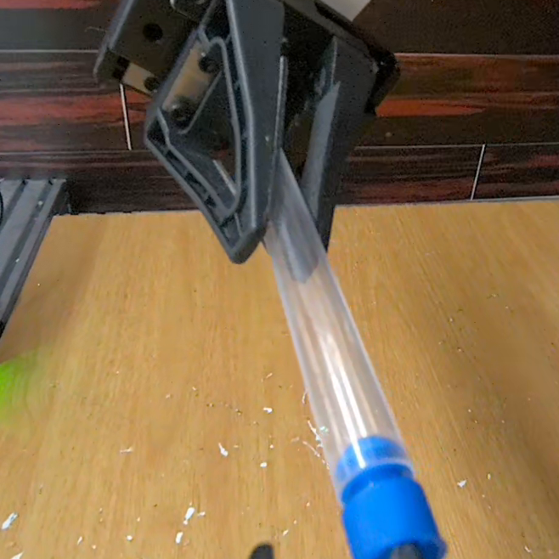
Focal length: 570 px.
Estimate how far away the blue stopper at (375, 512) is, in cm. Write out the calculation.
True size ~ 1.5 cm
Opposite edges: (344, 525), (424, 493)
Size in pixels = sqrt((424 - 344)**2 + (525 - 493)**2) = 86 px
Distance = focal length * true size / size in pixels = 570 * 1.5 / 86 = 9.9 cm
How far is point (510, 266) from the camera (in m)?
0.614
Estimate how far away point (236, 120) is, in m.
0.171
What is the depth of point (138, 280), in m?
0.561
